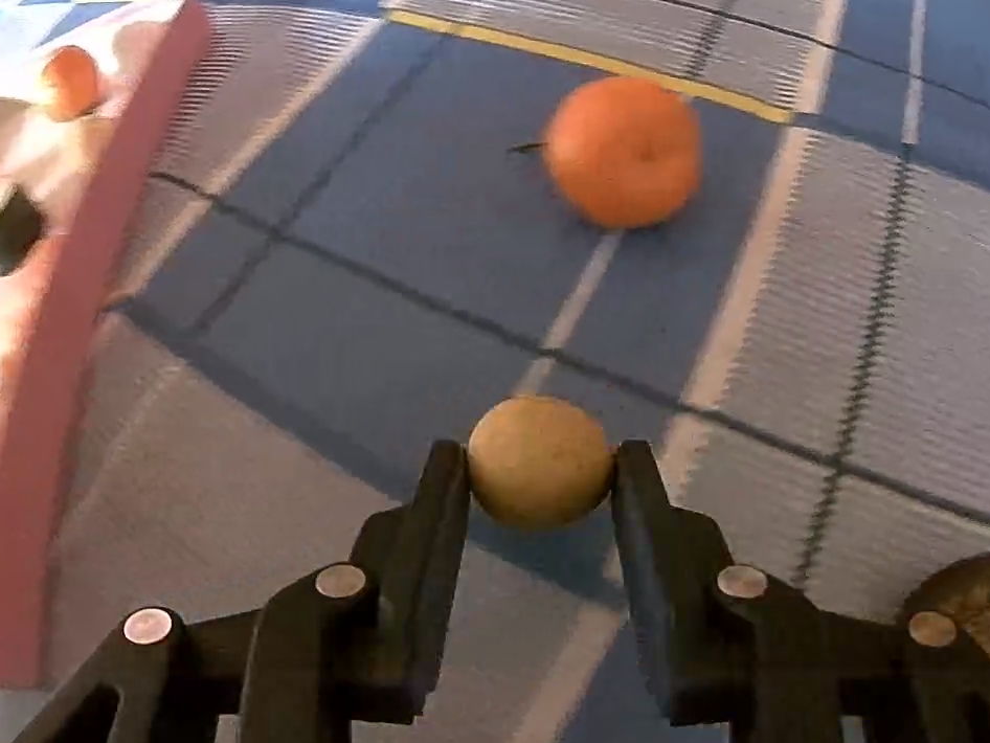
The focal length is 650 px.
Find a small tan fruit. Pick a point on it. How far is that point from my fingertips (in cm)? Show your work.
Where the fingertips would meet: pixel (544, 464), depth ≈ 12.9 cm
Small tan fruit: pixel (539, 463), depth ≈ 10.9 cm
Forward = object depth - fingertip depth = 10.9 - 12.9 = -2.0 cm
Right of the fingertips ≈ -0.1 cm
Down from the fingertips ≈ -0.6 cm
Straight-line distance = √(forward² + right² + down²) = √((-2.0)² + (-0.1)² + (-0.6)²) = 2.1 cm
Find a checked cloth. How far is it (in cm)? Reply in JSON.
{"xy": [970, 311], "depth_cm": 15.2}
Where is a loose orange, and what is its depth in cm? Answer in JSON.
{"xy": [623, 166], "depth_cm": 15.8}
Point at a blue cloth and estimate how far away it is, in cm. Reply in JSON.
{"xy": [918, 290], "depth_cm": 15.8}
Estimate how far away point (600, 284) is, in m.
0.171
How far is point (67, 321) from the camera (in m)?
0.159
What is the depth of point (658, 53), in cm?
21.9
